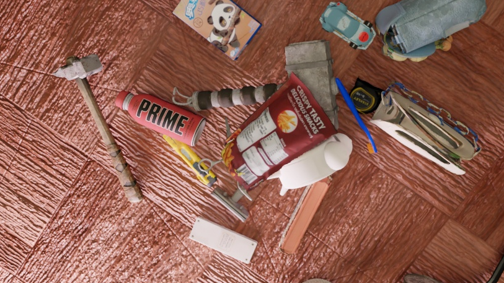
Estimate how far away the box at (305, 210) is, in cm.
112.7
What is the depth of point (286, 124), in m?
0.98
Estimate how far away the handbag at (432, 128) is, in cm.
99.7
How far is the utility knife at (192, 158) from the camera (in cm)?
115.5
